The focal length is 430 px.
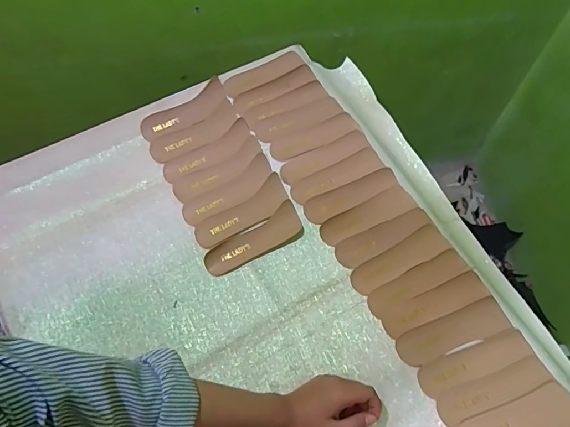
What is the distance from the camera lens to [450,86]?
3.795ft

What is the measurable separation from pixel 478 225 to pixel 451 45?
0.60 metres

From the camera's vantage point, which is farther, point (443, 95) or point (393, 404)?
point (443, 95)

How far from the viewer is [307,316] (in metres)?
0.58

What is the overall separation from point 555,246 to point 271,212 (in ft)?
3.04

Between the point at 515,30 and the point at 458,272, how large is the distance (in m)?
0.72

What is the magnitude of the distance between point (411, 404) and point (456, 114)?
0.98 m

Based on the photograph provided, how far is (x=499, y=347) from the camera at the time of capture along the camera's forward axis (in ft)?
1.80

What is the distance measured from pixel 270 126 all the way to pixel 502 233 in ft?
3.08

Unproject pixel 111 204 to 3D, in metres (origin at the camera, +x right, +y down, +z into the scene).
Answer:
(-0.268, -0.014, 0.676)

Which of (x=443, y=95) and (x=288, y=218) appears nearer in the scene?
(x=288, y=218)

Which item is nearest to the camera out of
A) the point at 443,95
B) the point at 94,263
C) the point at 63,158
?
the point at 94,263

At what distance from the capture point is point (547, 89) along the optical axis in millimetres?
1086

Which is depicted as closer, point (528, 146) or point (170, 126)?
point (170, 126)

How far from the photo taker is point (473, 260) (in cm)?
61.4

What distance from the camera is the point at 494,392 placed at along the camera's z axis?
524mm

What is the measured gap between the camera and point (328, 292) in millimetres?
592

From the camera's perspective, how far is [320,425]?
0.47 metres

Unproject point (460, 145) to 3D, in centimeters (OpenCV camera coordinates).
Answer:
(57.1, -22.3, 140.1)

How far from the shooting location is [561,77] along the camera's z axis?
1.03 m

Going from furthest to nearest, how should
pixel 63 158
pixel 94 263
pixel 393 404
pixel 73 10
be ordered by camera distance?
pixel 73 10, pixel 63 158, pixel 94 263, pixel 393 404

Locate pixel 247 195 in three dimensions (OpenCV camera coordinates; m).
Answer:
(-0.057, -0.027, 0.661)

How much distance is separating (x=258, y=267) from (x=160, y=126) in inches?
11.55
